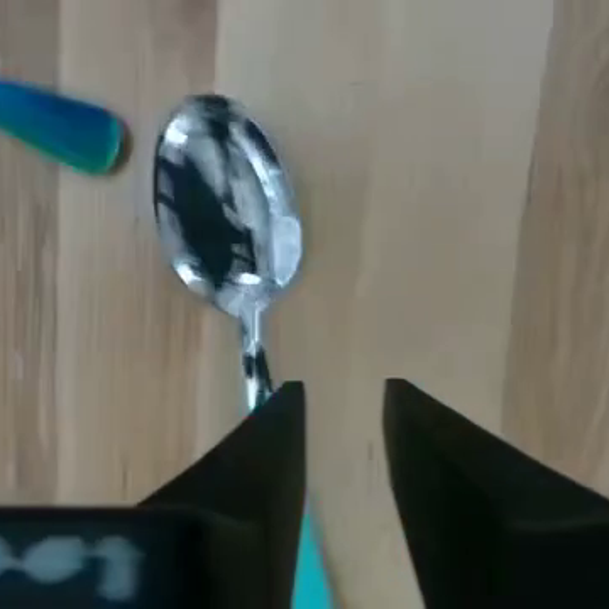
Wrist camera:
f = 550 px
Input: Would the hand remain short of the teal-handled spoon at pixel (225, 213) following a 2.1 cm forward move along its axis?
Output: yep
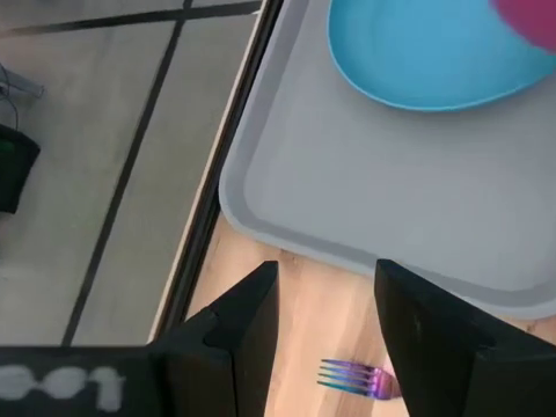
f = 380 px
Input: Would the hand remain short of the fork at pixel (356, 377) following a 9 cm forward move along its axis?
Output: yep
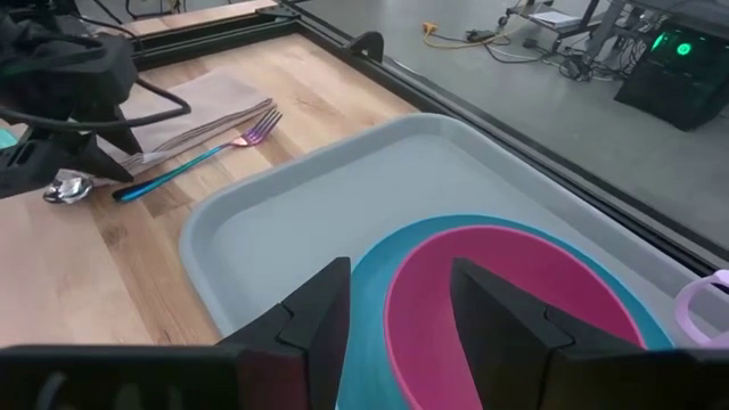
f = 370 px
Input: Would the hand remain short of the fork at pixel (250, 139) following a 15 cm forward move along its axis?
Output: yep
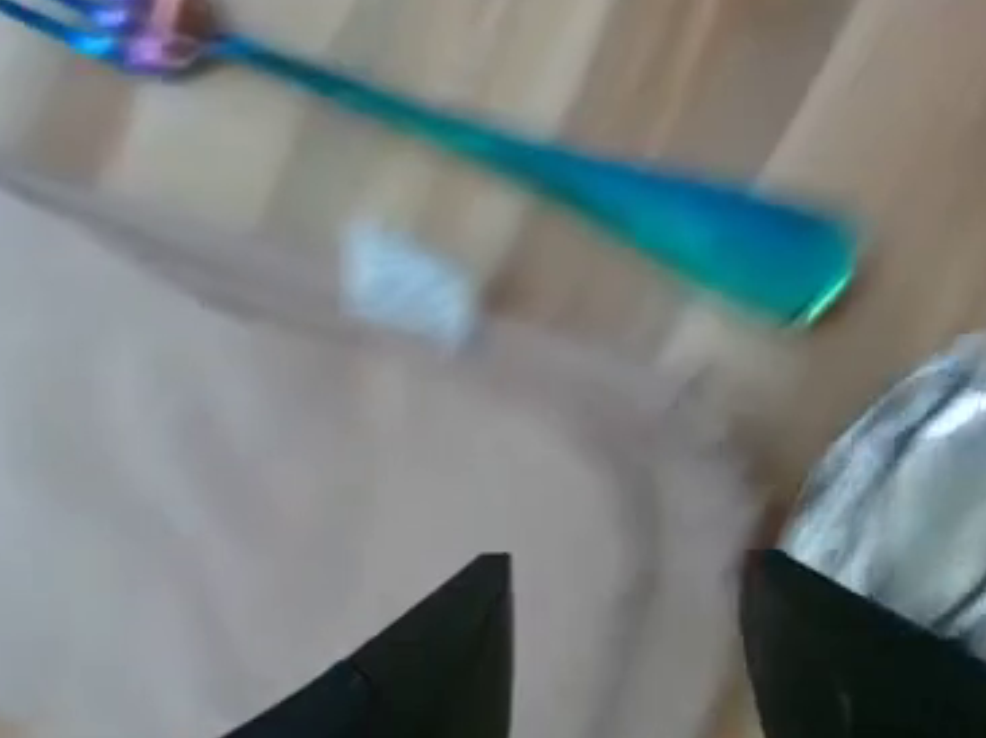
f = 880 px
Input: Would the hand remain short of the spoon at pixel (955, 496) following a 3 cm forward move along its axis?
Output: nope
